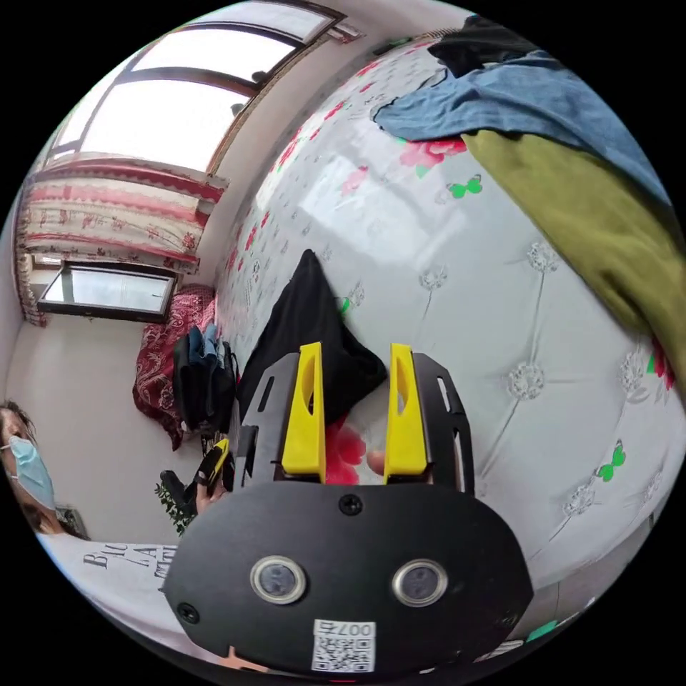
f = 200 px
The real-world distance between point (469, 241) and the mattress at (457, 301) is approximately 7 cm.
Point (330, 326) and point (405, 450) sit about 23 cm from each other.
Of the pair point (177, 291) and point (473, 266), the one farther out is point (177, 291).
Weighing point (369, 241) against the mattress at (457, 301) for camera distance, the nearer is the mattress at (457, 301).
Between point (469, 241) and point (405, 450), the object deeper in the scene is point (469, 241).
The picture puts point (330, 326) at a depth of 28 cm.
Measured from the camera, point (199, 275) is 143 cm away.
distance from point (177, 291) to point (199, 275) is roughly 26 cm
